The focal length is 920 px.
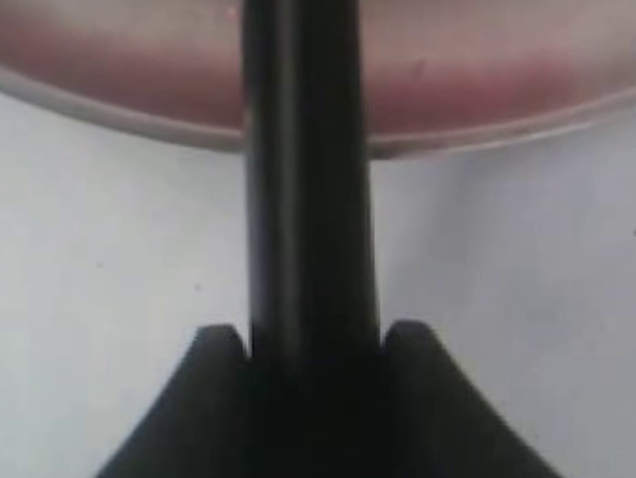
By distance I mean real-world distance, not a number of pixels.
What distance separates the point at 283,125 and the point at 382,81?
1.59 inches

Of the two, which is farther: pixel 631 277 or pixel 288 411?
pixel 631 277

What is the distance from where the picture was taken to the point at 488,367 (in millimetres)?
170

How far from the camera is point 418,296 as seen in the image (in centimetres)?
16.7

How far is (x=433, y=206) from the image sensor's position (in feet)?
0.536

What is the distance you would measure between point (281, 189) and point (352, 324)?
0.018m

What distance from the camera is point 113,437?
0.175 metres

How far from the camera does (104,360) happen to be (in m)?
0.171

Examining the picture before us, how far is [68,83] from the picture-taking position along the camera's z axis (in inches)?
5.72

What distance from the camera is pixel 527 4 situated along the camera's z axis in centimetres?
14.9

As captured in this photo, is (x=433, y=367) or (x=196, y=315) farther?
(x=196, y=315)

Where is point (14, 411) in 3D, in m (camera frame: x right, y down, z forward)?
(-0.057, 0.032, 0.174)

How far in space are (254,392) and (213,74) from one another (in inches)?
2.55

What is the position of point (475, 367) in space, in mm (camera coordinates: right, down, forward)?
(28, 23, 170)

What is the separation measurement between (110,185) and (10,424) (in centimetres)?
5.0

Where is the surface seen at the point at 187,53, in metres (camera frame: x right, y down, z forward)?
(-0.021, -0.030, 0.148)

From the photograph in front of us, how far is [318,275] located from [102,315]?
2.82 inches

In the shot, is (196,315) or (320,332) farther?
(196,315)

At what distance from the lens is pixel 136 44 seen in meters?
0.148

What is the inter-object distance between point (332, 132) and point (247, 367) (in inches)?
1.18

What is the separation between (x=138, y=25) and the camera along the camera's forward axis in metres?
0.148
